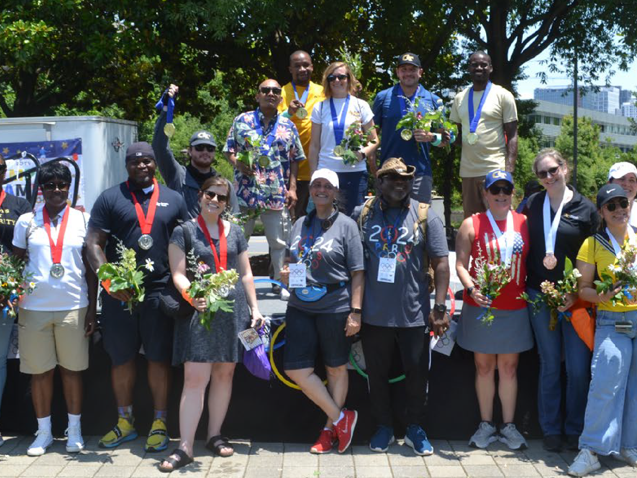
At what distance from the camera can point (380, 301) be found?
214 inches

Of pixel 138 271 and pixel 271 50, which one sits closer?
pixel 138 271

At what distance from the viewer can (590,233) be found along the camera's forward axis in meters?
5.51

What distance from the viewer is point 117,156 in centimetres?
908

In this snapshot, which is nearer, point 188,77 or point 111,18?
point 111,18

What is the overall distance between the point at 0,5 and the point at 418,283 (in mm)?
9956

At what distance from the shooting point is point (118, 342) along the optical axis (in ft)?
18.3

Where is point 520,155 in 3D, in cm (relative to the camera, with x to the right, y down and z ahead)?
(942, -388, 3671)

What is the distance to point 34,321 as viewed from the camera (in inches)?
215

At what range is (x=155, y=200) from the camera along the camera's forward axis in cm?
561

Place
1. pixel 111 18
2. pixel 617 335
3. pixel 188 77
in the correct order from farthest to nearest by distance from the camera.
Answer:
pixel 188 77 → pixel 111 18 → pixel 617 335

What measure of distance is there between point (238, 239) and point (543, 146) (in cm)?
4612

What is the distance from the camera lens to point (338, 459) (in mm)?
5513

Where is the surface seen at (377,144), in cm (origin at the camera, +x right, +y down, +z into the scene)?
(51, -83, 686)

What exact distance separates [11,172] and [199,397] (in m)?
4.42

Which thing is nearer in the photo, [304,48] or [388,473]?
[388,473]

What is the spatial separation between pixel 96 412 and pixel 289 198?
233cm

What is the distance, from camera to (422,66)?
1499 cm

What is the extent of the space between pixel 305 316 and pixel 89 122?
438 cm

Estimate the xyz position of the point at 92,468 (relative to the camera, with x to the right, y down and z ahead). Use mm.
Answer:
(-1541, 1563, 5338)

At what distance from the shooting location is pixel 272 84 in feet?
21.5

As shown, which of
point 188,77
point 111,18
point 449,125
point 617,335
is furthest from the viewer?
point 188,77

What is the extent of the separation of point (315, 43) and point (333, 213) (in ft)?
32.0
